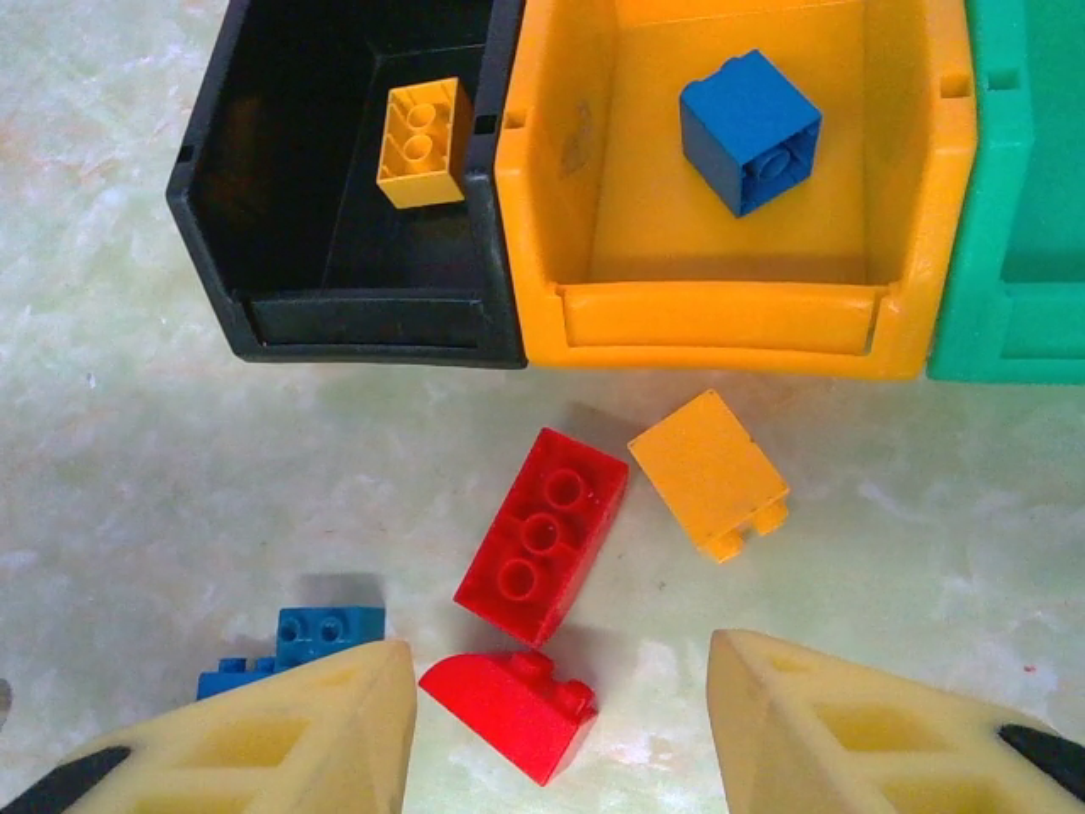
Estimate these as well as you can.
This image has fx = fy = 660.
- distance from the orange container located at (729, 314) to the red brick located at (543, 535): 9.2 cm
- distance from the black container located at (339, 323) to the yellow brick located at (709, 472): 13.9 cm
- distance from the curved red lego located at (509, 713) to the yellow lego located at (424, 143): 21.9 cm
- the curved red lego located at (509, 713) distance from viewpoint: 18.9 cm
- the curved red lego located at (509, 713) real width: 2.9 cm
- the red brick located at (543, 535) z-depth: 21.8 cm
